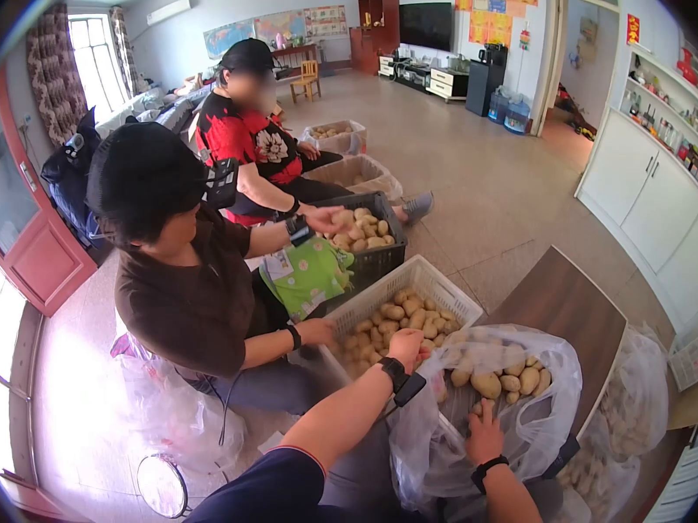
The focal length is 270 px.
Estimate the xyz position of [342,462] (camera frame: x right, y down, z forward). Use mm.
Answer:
(-14, 378, 401)

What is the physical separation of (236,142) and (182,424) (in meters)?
0.993

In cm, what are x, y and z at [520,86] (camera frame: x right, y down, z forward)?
(202.4, -213.5, 220.9)

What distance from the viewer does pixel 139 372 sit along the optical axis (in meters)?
0.644

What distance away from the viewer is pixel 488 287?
1.195 metres

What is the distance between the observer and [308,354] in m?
1.010

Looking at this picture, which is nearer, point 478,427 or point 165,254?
point 165,254

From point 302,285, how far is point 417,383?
0.457 meters

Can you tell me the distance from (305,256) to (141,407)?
772 mm

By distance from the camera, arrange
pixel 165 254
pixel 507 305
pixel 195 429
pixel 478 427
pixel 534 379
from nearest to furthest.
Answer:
pixel 165 254 → pixel 478 427 → pixel 534 379 → pixel 195 429 → pixel 507 305

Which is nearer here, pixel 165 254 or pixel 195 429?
pixel 165 254

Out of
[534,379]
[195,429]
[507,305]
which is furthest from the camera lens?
[507,305]

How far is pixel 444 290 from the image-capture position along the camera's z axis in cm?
91.1

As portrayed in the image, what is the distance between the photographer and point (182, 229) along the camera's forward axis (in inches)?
15.94

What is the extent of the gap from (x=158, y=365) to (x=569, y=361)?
1.282m

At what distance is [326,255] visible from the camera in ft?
2.640

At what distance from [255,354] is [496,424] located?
617 millimetres

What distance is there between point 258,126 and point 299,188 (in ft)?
1.261

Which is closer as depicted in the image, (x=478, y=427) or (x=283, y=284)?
(x=478, y=427)

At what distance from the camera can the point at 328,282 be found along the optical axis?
0.810 metres

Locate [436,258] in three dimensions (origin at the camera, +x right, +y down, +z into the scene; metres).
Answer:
(0.436, -0.016, 1.295)

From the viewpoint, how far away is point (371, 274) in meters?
1.018

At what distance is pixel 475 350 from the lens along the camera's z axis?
0.666m
